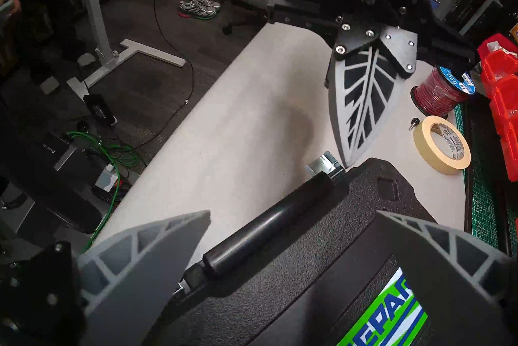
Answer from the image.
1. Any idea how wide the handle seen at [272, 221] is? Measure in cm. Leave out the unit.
2
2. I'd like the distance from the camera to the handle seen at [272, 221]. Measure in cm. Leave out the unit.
17
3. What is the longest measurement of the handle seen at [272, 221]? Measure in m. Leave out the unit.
0.11
